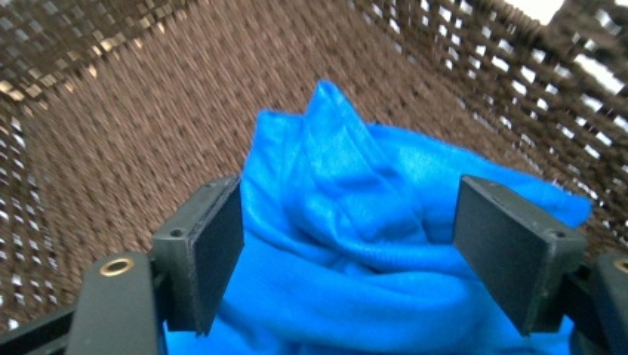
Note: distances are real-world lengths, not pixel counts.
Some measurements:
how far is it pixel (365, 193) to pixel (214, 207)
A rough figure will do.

about 0.05 m

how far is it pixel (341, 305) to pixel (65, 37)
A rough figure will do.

about 0.26 m

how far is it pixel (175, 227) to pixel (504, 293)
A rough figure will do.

about 0.08 m

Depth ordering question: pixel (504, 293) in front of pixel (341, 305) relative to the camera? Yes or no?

yes

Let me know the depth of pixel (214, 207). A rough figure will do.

about 0.08 m

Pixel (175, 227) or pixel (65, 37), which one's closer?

pixel (175, 227)

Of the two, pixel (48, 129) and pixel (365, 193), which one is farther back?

pixel (48, 129)

